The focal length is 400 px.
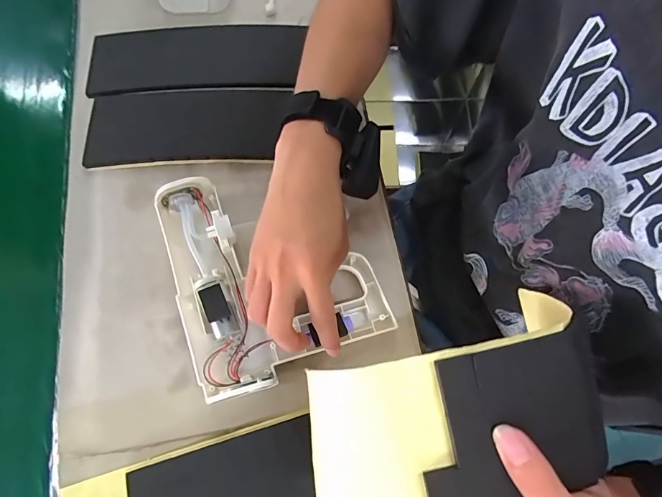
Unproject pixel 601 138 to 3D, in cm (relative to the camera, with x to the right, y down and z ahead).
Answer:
(17.5, -7.1, 25.8)

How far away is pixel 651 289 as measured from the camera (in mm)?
251

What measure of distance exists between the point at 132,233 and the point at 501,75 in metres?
0.402

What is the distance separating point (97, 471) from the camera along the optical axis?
1.126 ft

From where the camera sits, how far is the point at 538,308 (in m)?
0.330

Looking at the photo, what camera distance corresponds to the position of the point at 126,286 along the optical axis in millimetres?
391

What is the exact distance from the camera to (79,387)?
361 mm

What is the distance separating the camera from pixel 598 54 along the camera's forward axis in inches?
9.30

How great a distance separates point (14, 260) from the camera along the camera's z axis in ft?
2.961

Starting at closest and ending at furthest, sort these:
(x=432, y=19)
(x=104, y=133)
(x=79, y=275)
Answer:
1. (x=432, y=19)
2. (x=79, y=275)
3. (x=104, y=133)

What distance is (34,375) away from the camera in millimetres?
902

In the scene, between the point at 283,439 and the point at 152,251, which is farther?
the point at 152,251

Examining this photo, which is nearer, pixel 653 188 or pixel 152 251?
pixel 653 188

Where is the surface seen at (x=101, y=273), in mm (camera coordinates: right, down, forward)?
(-223, 25, 387)

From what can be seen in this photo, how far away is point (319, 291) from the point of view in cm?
29.1

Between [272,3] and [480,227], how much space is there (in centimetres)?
39.7

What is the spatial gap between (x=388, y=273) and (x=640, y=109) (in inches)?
9.81

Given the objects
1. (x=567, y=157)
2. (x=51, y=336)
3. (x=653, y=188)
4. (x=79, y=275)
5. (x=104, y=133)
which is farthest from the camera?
(x=51, y=336)

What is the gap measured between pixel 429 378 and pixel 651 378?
16.8 cm

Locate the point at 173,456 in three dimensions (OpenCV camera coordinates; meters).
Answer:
(-0.136, 0.180, 0.344)

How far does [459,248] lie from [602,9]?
0.852 feet

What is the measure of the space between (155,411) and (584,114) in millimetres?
415

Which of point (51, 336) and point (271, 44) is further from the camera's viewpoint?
point (51, 336)
